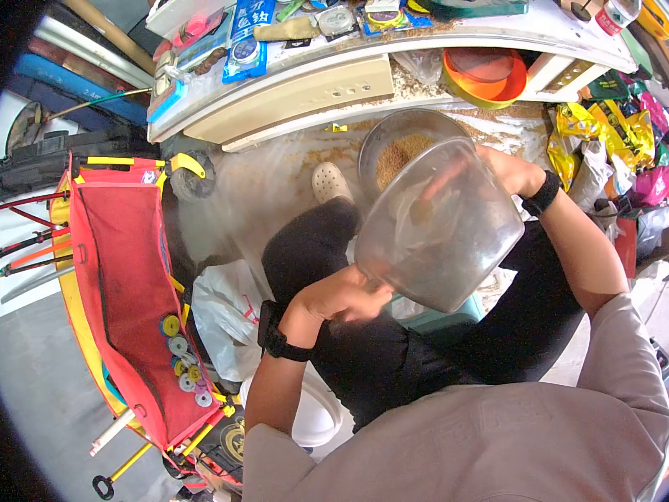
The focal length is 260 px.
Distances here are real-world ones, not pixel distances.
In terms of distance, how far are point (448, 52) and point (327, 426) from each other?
46.36 inches

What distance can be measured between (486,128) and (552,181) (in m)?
0.588

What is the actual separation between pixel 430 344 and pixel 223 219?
0.845 meters

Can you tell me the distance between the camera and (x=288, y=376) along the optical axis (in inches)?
12.21

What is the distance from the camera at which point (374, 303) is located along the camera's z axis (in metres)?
0.296

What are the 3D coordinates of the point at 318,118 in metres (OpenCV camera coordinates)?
(-0.060, -0.408, 0.719)

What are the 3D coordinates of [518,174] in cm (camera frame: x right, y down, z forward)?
(20.4, -8.6, 22.3)

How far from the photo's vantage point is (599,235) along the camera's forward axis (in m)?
0.186

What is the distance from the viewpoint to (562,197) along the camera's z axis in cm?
20.4

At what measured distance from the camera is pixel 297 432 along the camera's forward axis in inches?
24.07

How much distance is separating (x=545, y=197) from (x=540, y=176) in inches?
1.03

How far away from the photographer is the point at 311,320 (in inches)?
12.65

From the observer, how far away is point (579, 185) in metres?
0.517

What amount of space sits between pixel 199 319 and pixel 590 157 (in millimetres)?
1472

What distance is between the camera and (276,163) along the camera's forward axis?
0.844 metres

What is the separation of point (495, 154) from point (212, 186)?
0.986 m

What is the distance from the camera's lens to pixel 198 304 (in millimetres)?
797

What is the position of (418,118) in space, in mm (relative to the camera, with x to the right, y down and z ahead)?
(226, -370, 619)
